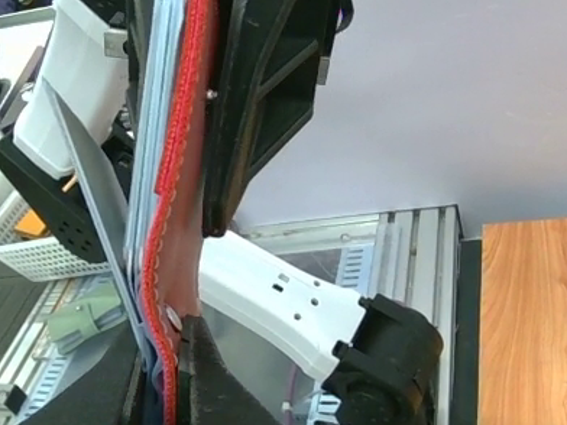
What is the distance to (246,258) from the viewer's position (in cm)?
49.7

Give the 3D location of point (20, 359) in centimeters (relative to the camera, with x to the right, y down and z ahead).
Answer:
(-35.5, 19.9, 79.5)

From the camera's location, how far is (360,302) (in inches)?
19.03

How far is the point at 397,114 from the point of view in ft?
2.318

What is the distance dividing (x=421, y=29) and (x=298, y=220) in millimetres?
296

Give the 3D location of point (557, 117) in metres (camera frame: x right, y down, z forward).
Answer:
(0.271, -0.093, 0.671)

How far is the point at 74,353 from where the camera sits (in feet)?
2.534

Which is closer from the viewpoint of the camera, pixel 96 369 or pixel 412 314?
pixel 96 369

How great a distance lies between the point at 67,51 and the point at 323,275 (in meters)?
0.469

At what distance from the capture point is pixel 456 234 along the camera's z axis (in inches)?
29.30

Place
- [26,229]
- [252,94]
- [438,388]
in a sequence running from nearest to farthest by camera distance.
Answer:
[252,94] < [438,388] < [26,229]

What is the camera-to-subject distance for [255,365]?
673 millimetres

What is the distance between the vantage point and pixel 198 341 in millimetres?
113

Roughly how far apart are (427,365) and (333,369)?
6.8 centimetres

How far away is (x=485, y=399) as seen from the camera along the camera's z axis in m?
0.564

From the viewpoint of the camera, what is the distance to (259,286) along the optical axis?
481mm

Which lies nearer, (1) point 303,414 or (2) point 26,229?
(1) point 303,414

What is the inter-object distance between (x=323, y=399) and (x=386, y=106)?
1.046ft

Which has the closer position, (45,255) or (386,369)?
(386,369)

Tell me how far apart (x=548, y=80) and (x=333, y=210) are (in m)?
0.282

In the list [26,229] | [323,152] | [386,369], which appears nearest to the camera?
[386,369]

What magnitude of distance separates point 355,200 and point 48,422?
727 millimetres

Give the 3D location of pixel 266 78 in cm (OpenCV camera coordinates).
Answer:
(-0.5, -3.8, 18.4)
